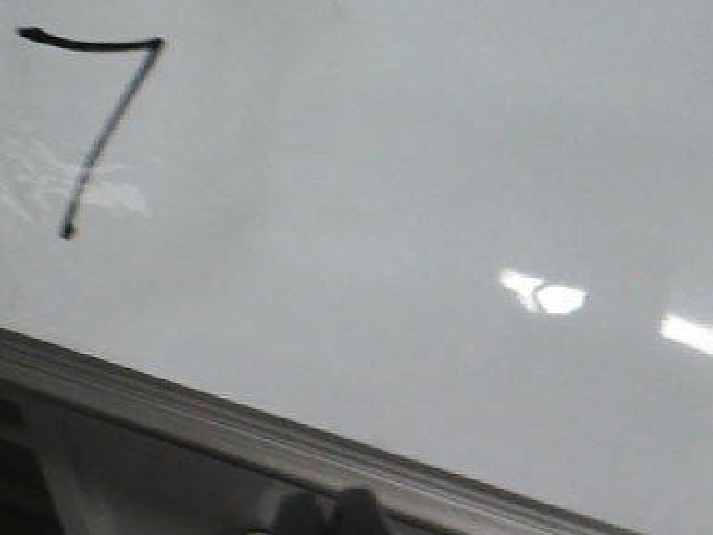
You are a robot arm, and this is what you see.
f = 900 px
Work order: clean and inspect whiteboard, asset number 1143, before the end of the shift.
Of the point at <15, 39> and the point at <630, 373>, which sits deeper in the scene? point at <15, 39>
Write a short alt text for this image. Handwritten 7 on a whiteboard
dist the point at <45, 110> to the rail at <512, 519>? I need it in cm. 20.7
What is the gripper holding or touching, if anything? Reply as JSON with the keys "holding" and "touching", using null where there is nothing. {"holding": null, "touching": null}
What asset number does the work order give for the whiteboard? The work order gives asset number 1143.
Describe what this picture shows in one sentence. A tilted close view of a glossy whiteboard with a black handwritten 7 at the upper left, bright light reflections, and a grey frame along its lower edge.
